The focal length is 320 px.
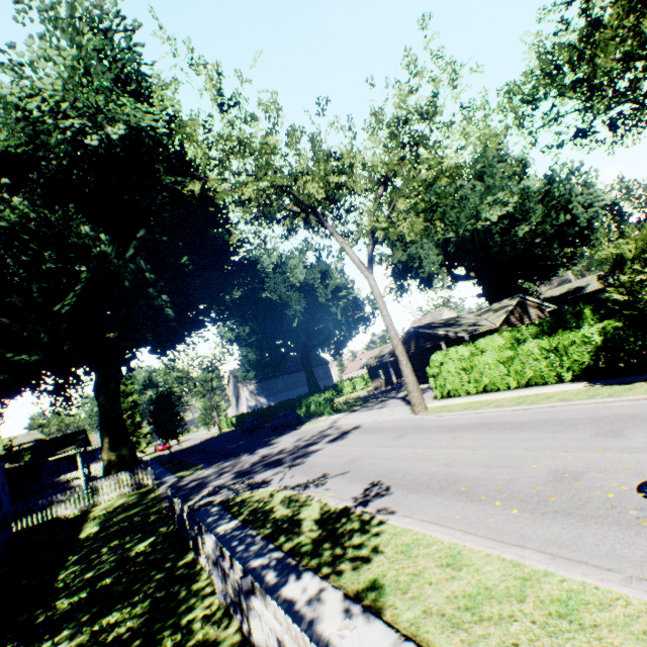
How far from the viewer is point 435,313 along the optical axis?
77.5 meters

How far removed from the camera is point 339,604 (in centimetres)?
512

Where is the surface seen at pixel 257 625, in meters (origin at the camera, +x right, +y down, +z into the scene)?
(-0.88, 4.00, 4.29)

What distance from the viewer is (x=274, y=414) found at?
4456 centimetres

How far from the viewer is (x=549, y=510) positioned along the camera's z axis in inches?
237

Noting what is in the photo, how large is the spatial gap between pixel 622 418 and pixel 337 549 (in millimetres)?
8793

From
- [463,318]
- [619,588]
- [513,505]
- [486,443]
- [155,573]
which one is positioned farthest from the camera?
[463,318]

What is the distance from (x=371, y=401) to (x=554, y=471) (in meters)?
26.2

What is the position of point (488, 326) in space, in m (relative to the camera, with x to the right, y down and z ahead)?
(14.68, 0.22, 28.73)

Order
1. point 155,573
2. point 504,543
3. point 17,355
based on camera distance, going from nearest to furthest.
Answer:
point 504,543
point 155,573
point 17,355

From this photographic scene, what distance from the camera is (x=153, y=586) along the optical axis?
25.8ft

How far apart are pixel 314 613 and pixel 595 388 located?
1312cm

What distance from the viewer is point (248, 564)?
729 cm

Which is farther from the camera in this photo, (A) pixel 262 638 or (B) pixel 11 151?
(B) pixel 11 151

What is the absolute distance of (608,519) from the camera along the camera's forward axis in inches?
208

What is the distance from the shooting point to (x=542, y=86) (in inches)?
733

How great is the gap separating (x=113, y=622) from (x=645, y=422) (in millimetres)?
13349

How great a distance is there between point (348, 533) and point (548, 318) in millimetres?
24647

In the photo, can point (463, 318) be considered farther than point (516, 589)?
Yes

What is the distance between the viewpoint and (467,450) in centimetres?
1045

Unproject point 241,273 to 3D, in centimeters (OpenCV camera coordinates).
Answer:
(-1000, -608, 3928)

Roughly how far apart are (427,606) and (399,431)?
1187cm

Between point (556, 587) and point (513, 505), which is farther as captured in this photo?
point (513, 505)
